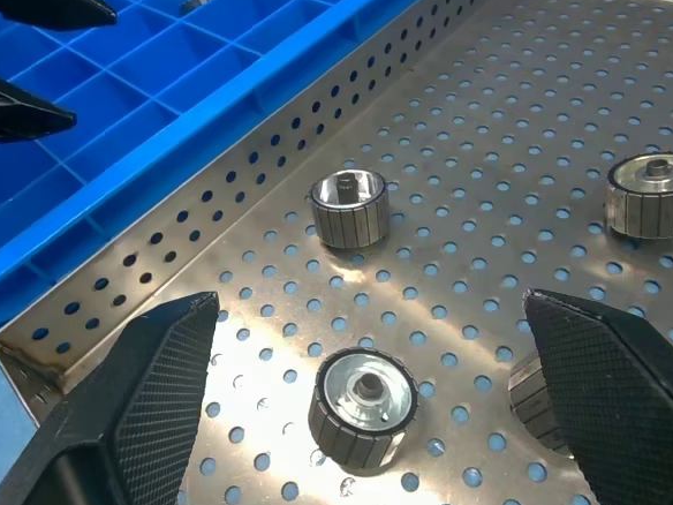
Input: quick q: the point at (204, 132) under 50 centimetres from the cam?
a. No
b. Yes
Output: b
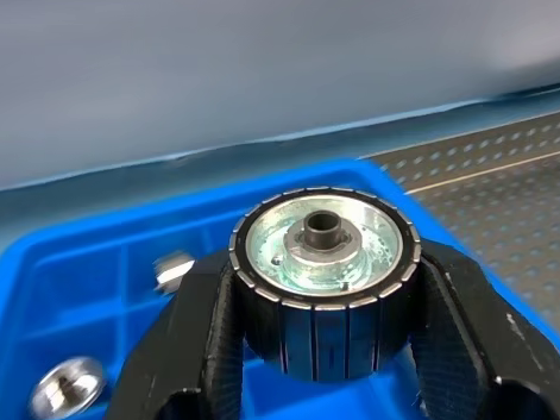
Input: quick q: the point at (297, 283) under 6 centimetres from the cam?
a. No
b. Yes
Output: a
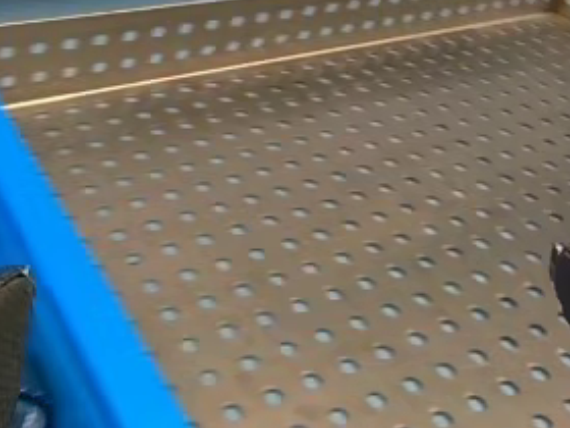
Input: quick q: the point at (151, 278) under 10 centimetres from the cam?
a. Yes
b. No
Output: b
